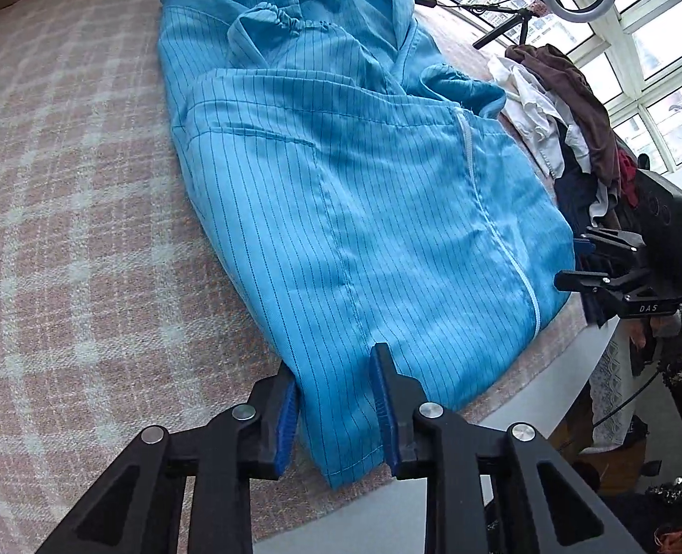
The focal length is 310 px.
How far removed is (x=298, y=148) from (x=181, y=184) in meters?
0.058

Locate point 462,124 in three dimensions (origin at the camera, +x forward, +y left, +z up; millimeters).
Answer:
(174, -81, 101)

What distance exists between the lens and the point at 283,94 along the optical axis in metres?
0.119

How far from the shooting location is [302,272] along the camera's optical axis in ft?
0.347

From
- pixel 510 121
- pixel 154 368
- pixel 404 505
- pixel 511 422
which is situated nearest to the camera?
pixel 154 368

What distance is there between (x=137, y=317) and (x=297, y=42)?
165 millimetres

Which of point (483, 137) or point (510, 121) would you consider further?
point (510, 121)

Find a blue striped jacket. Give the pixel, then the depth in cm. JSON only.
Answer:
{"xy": [343, 193], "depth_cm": 13.2}

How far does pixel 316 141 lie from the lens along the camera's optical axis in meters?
0.130

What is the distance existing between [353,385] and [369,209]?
7.9 centimetres

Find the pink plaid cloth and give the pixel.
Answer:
(68, 232)

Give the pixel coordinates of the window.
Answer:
[668,73]

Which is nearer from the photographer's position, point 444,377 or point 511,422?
point 444,377

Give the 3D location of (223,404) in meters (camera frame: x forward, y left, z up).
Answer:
(0.111, 0.048, -0.052)

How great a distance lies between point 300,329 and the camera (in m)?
0.101

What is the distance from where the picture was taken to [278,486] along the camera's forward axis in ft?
0.359

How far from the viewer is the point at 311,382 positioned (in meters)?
0.098

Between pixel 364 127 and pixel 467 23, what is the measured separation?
602mm

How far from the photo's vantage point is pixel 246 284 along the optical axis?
10.0cm

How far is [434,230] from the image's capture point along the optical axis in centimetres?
15.4
